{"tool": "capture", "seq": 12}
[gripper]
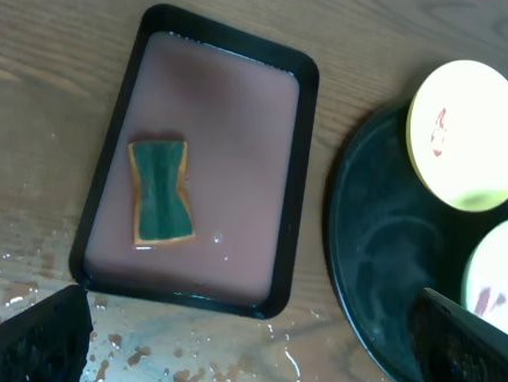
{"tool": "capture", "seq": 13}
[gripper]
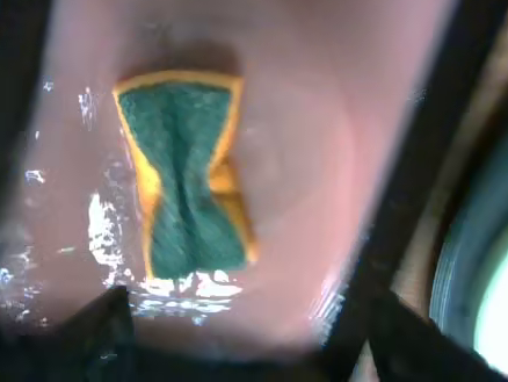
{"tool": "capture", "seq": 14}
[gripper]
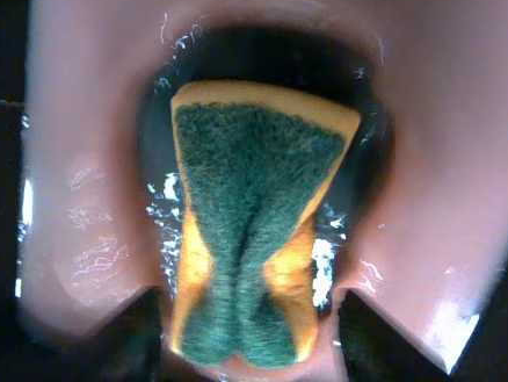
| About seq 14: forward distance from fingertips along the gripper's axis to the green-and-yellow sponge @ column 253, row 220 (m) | 0.014 |
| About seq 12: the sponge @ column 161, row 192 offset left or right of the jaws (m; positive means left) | 0.078 |
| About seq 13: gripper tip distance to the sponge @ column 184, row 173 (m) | 0.076 |
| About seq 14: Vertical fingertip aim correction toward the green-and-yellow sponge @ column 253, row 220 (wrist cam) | up |
